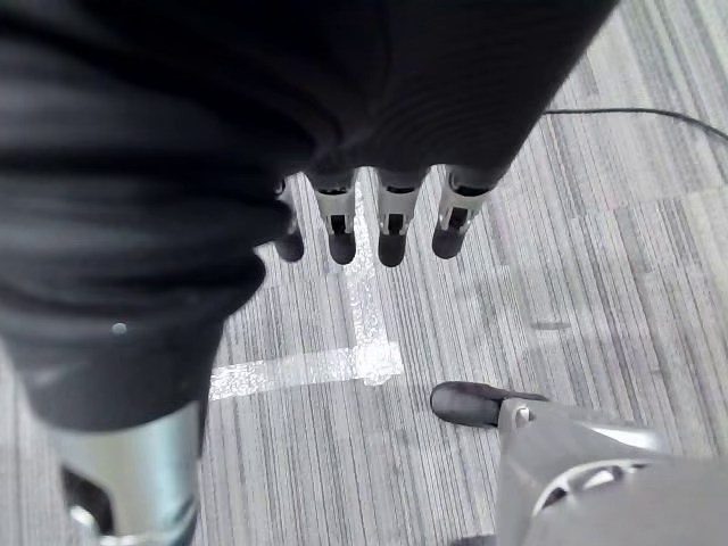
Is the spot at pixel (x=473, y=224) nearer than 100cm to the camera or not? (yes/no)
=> Yes
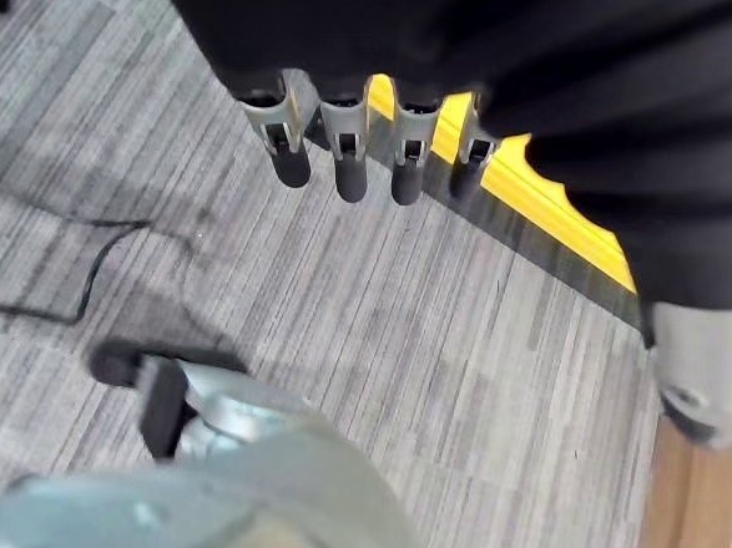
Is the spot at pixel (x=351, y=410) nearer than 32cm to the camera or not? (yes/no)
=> No
